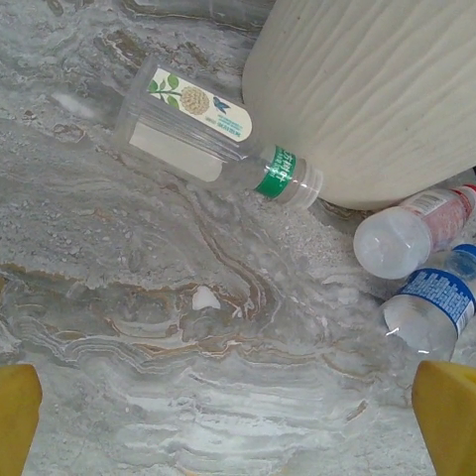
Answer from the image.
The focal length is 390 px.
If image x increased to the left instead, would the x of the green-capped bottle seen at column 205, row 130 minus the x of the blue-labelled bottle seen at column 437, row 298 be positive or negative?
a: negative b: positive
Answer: b
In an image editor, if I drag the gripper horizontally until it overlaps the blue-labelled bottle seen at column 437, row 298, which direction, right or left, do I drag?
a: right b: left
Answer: a
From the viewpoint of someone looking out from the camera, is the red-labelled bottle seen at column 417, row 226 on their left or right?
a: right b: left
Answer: a
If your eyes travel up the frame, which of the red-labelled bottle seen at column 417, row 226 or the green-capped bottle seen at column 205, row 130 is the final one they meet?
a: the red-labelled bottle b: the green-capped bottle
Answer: b
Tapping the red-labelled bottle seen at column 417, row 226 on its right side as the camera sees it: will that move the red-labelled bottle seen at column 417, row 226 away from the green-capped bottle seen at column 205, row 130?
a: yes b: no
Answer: b
